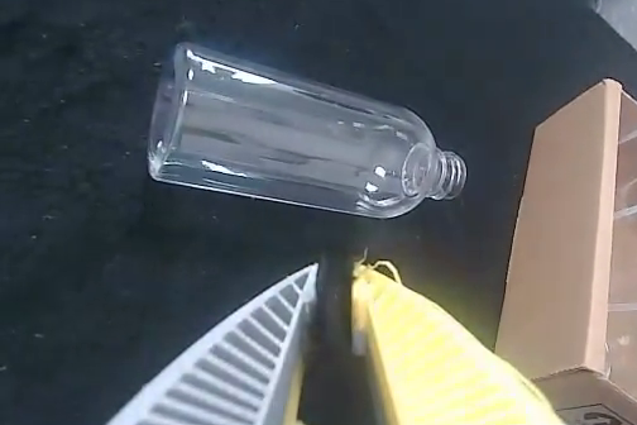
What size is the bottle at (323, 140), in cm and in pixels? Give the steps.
Physical size ≈ 11.4 cm
Edge pixels: (155, 109), (464, 166)
Apparent size = √((464 - 155)² + (166 - 109)²) = 314 px
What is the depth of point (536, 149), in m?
0.302
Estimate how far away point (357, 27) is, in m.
0.275
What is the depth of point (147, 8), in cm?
21.7
